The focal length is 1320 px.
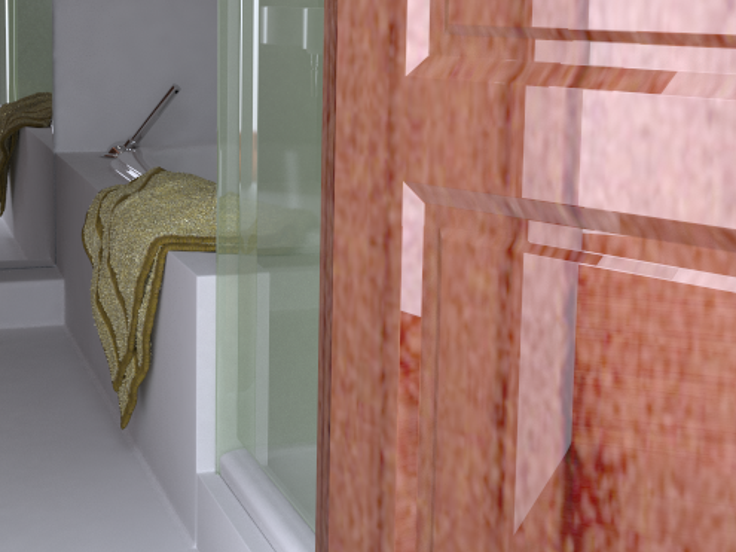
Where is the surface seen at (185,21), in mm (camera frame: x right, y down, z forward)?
(-527, -733, 3794)

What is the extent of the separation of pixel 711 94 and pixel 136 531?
5.28 feet

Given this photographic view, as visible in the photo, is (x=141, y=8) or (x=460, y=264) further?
(x=141, y=8)

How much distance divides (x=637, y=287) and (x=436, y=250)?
0.67 feet

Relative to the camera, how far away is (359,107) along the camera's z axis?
114cm

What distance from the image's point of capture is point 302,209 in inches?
69.9

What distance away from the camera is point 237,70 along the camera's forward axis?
205cm

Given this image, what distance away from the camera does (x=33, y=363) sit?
3.28 metres

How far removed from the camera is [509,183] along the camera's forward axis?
3.40ft

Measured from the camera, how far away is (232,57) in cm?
205

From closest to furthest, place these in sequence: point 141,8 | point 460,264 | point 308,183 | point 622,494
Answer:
1. point 622,494
2. point 460,264
3. point 308,183
4. point 141,8

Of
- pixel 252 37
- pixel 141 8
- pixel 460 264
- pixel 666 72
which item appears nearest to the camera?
pixel 666 72

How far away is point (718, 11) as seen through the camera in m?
0.89

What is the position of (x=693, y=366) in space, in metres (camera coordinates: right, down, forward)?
(0.23, 0.07, 0.94)

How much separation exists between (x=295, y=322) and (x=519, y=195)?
2.76ft

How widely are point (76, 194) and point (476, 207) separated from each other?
244 centimetres

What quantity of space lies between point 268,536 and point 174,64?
7.12 feet

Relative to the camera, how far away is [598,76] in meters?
0.97

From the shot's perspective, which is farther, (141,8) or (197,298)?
(141,8)

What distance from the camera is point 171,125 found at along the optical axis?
3844 mm

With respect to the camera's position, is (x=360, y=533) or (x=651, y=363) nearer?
(x=651, y=363)

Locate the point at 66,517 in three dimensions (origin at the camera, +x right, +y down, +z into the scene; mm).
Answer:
(-516, 411, 2337)

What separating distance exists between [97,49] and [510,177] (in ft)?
9.47
